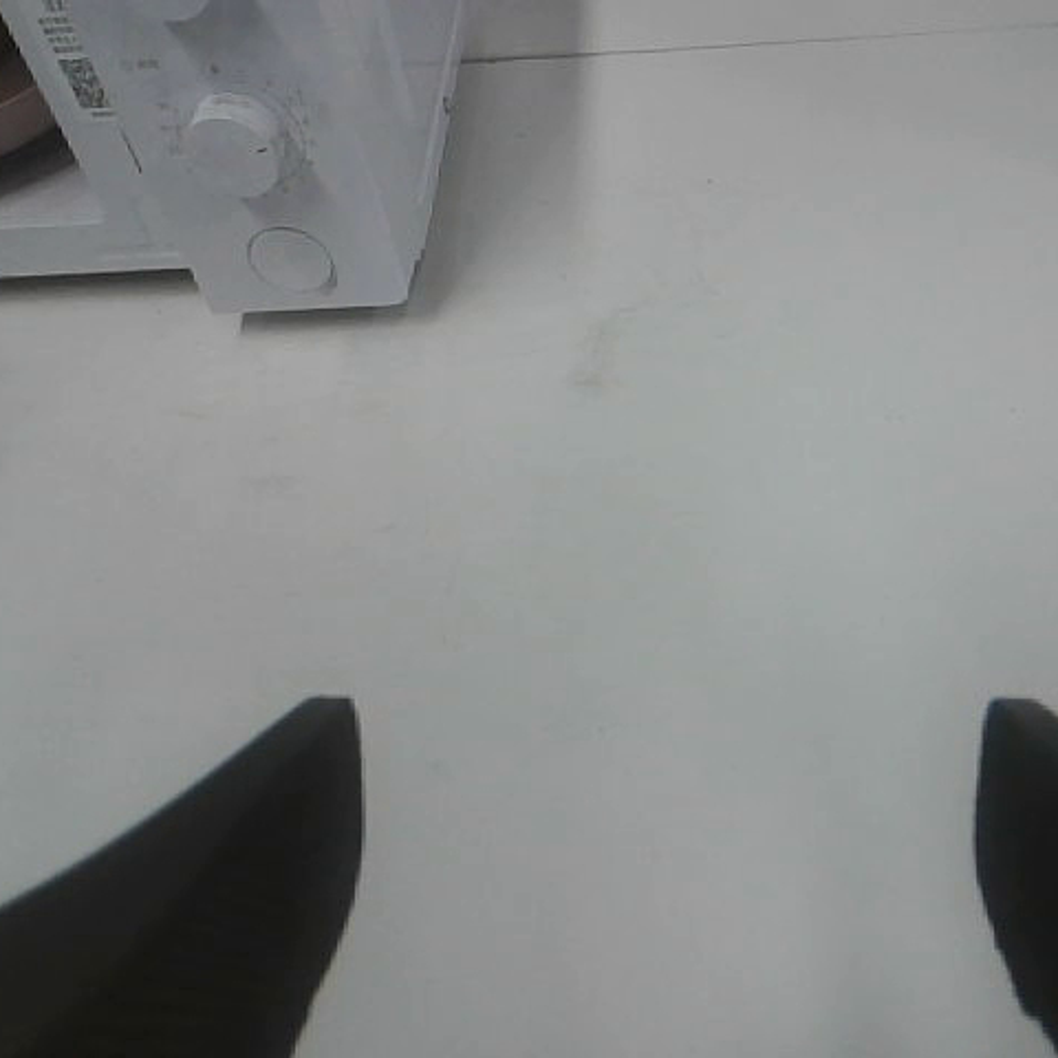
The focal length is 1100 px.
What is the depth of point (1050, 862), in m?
0.103
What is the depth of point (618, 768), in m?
0.377
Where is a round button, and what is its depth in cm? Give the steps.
Position in the image: (292, 258)
Edges: (250, 260), (331, 260)
Span in pixels = 331 − 250 = 81 px
Actual span ≈ 3.6 cm
Depth = focal length × actual span / span in pixels = 1100 × 3.6 / 81 = 48.9 cm
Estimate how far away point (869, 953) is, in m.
0.334
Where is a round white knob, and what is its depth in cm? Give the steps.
Position in the image: (239, 144)
Edges: (202, 179), (272, 109)
Span in pixels = √((272 − 202)² + (179 − 109)²) = 99 px
Actual span ≈ 4.0 cm
Depth = focal length × actual span / span in pixels = 1100 × 4.0 / 99 = 44.4 cm
